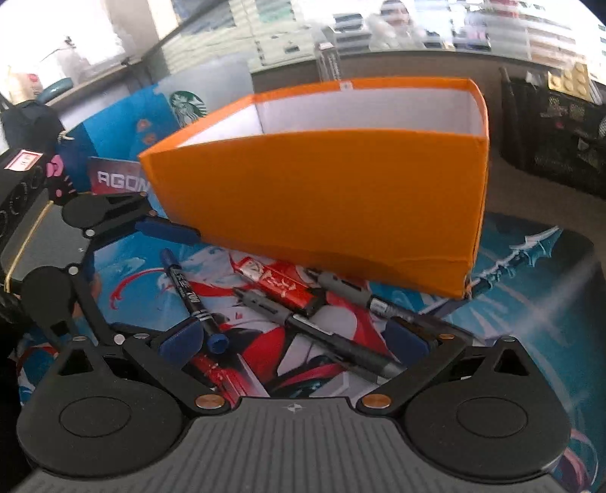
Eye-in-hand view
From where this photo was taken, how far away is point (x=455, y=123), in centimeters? Approx. 24.1 centimeters.
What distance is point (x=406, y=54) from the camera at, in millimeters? Approx. 332 millimeters.
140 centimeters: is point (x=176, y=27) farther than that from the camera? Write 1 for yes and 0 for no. 0
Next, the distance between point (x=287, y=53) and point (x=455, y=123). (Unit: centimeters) Approx. 39.3 centimeters.
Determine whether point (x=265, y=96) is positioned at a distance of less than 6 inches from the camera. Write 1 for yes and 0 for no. 0
